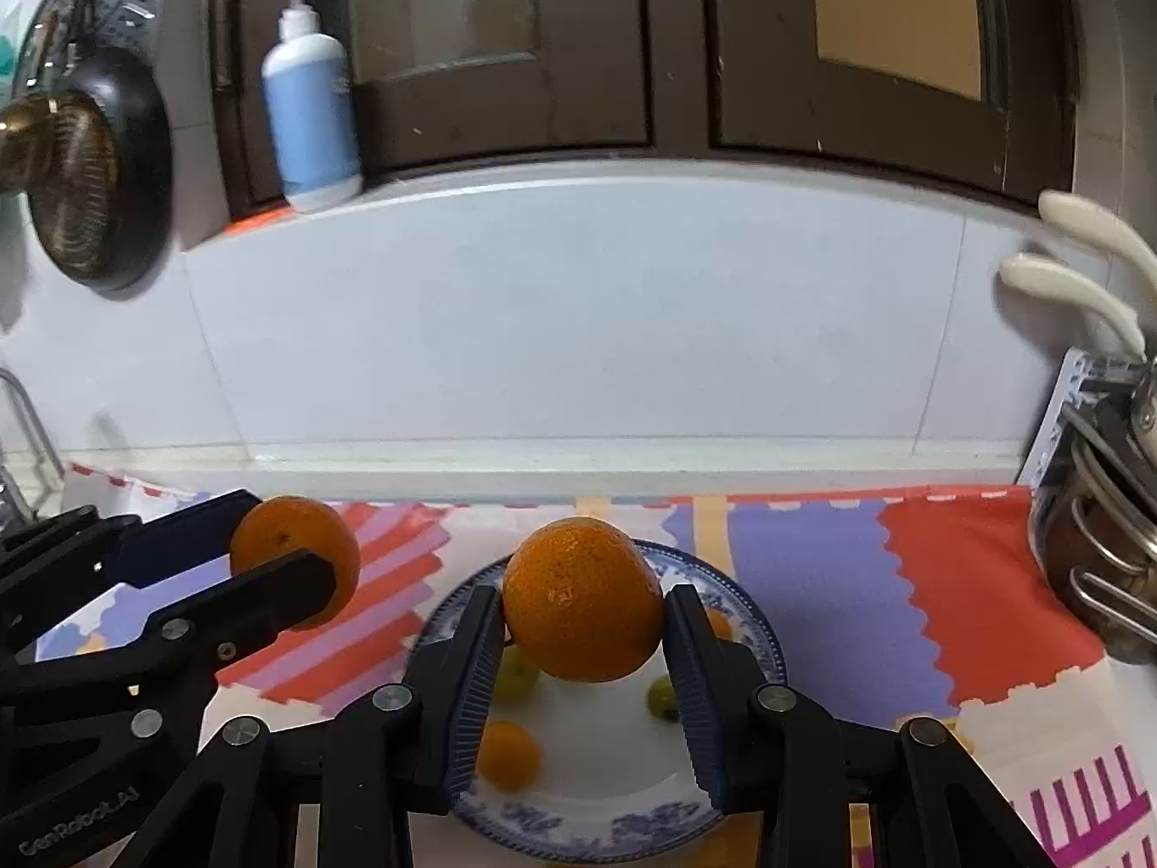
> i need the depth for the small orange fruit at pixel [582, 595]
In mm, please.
108 mm
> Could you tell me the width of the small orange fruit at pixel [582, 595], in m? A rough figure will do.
0.03 m
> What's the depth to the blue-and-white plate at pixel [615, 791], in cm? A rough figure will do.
22 cm
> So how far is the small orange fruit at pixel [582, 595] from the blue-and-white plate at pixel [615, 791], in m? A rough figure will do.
0.18 m
